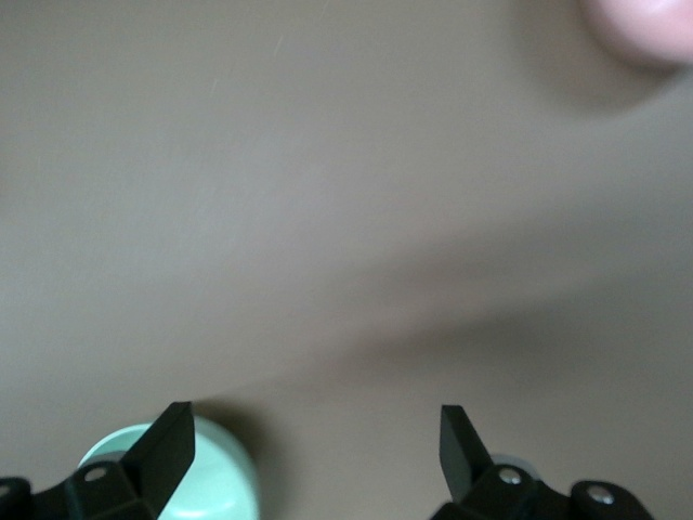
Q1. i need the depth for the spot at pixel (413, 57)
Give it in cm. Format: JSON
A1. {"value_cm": 30.1}

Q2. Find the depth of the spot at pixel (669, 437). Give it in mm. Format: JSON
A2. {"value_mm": 317}

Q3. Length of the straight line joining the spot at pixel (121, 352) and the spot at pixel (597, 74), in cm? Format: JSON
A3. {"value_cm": 41.7}

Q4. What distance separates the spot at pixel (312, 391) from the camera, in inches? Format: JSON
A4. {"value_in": 13.1}

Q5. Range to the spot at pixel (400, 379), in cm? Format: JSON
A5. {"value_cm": 32.6}

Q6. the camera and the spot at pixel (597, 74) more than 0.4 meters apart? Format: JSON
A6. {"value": false}

